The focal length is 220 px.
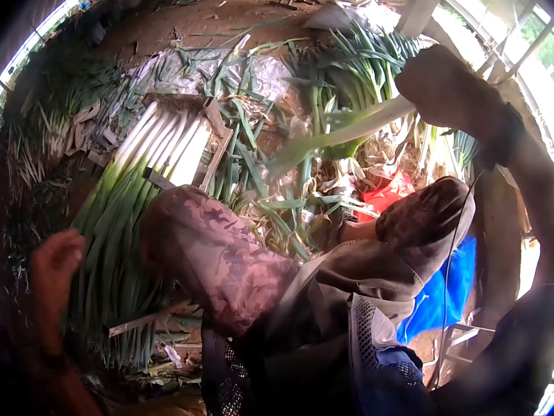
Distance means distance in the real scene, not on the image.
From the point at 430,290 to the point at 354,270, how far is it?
1.572ft

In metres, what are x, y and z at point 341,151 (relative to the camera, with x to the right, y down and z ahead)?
(0.169, -0.148, 0.535)

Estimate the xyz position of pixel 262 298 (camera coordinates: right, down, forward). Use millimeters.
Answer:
(-30, 178, 402)

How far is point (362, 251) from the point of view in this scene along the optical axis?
1.589 ft

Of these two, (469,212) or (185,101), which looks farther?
(185,101)

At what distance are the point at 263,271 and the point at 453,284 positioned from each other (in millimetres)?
830

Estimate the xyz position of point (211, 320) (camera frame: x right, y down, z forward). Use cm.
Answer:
(-13.4, 22.4, 37.7)

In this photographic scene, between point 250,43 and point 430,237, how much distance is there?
1.462 meters

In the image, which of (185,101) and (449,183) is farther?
(185,101)

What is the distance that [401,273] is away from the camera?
394 mm

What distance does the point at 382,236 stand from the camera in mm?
543

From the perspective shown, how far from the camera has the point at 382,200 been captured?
2.489 feet

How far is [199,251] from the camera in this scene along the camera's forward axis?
344 millimetres

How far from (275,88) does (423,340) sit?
142.7 cm

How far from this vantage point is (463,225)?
322mm

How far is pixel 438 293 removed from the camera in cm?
61.6

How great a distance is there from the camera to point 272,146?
891mm

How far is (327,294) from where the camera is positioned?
40.5 centimetres

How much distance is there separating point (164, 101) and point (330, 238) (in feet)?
2.515

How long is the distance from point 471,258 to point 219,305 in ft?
3.418
